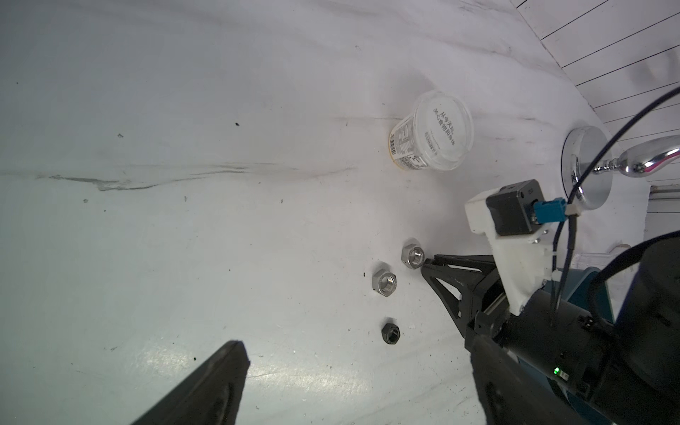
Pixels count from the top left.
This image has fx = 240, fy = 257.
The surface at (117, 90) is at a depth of 0.168 metres.
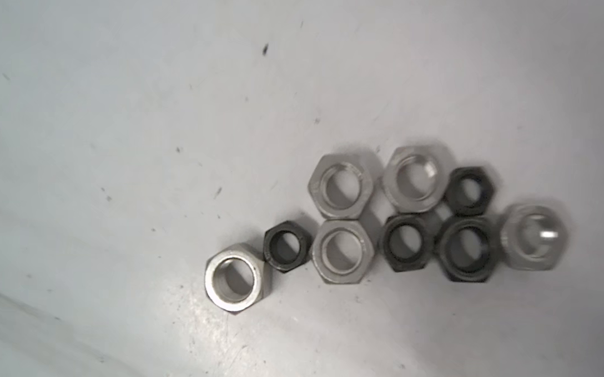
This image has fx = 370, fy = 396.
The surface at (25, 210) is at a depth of 0.194 metres.
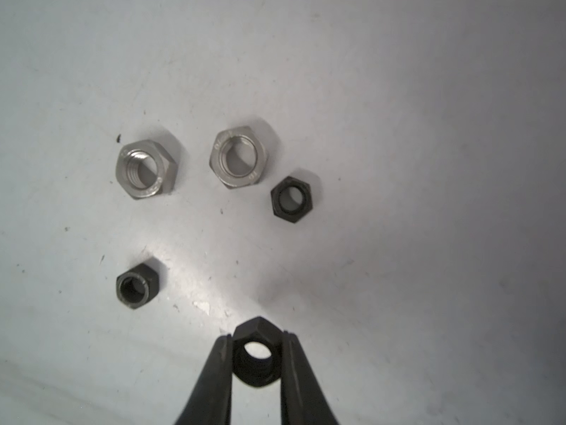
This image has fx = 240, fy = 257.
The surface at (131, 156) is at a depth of 0.108 metres.
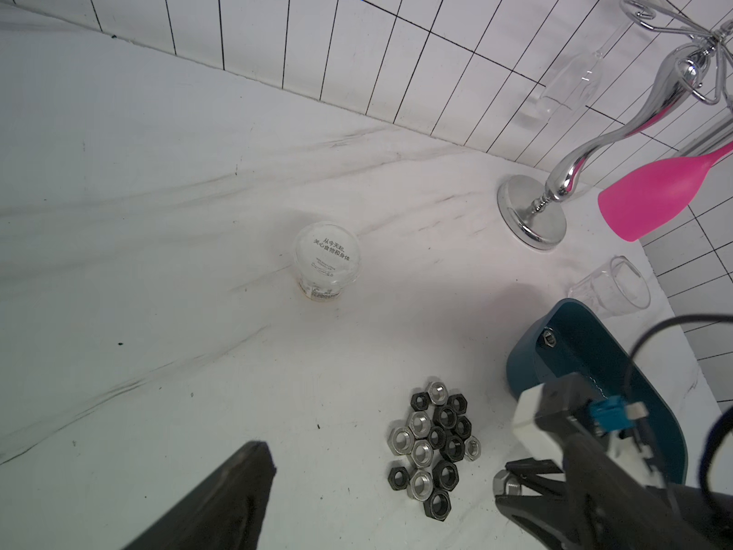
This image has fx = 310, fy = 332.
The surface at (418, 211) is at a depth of 0.462 metres.
